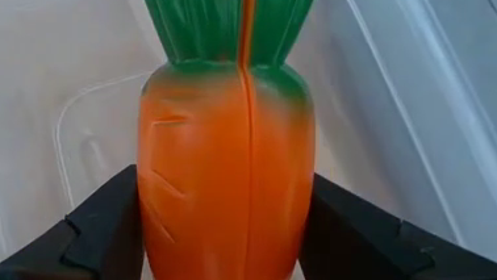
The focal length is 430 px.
Question: Can you tell how far the orange carrot near (x=225, y=191) is from the camera, in cm?
Answer: 7.8

Question: Is it the case that the point at (x=441, y=19) lies farther from the camera than the point at (x=118, y=241)?
Answer: Yep

Question: Which would the camera see as farther away: the point at (x=442, y=33) or the point at (x=72, y=9)?
Answer: point at (x=442, y=33)

Question: How far away from the viewer does the point at (x=80, y=99) sit, in cm?
Answer: 13.4

Question: Which has the larger distance to the camera, the point at (x=236, y=256) or the point at (x=408, y=61)?
Answer: point at (x=408, y=61)

Question: Judging from the image, how far is the orange carrot near (x=225, y=191) from the point at (x=441, y=19), in cm?
Answer: 12.3

